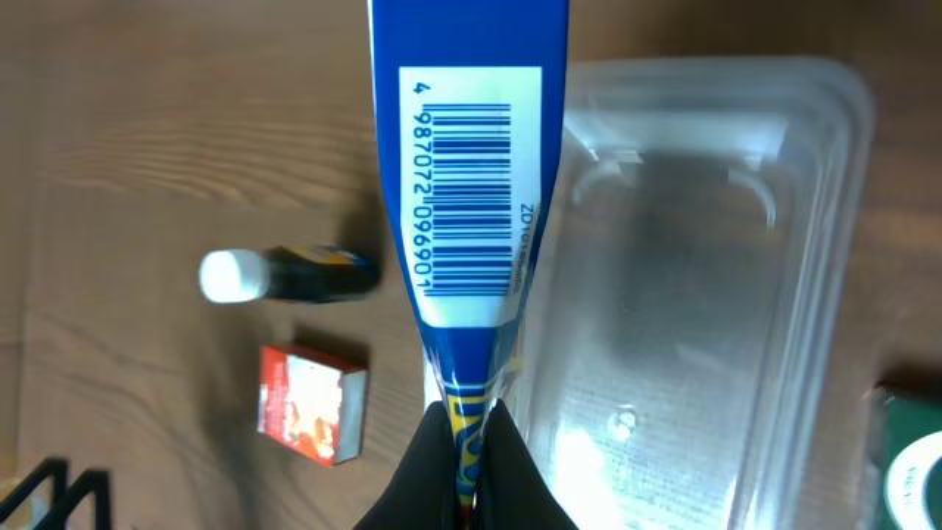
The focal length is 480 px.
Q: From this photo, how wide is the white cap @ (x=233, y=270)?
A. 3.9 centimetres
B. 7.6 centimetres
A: A. 3.9 centimetres
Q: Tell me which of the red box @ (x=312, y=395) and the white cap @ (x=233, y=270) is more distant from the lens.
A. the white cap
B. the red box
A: B. the red box
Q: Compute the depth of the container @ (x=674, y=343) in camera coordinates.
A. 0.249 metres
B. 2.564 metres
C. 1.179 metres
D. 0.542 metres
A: A. 0.249 metres
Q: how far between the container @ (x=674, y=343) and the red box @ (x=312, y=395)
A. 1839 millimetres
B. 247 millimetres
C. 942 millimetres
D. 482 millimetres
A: B. 247 millimetres
